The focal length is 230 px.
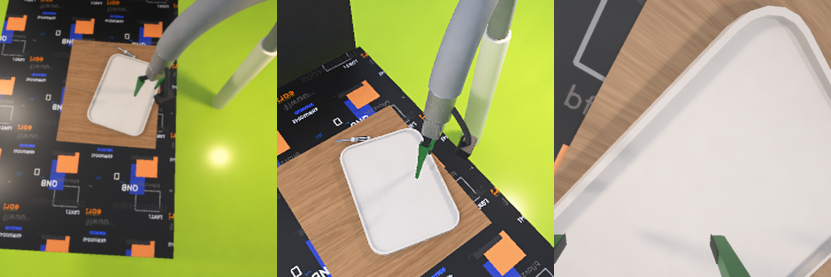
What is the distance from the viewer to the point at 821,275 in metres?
0.258

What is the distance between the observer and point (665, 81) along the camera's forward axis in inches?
6.00

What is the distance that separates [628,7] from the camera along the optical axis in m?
0.137

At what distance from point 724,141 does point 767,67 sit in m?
0.057

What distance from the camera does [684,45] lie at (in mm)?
152

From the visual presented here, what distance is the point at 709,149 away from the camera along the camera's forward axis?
0.172 m

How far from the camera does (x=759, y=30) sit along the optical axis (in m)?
0.164

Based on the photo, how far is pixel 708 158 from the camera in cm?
17.3

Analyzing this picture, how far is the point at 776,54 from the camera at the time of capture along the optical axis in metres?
0.173

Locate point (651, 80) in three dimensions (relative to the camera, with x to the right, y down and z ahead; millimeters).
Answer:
(-26, -37, 149)

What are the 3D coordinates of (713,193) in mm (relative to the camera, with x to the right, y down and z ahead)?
(15, 43, 182)

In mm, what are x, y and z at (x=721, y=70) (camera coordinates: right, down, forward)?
(18, -44, 161)

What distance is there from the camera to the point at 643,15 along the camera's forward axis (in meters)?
0.139
